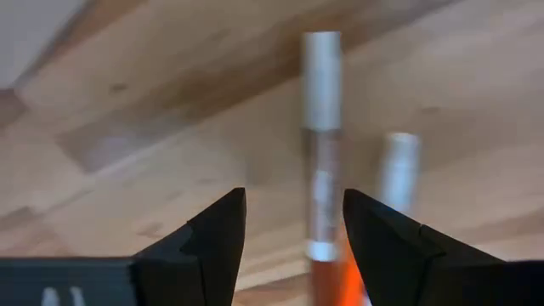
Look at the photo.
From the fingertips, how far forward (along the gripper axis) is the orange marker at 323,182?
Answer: Close to 0.008 meters.
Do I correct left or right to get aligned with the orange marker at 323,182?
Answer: It's right for the orange marker at 323,182.
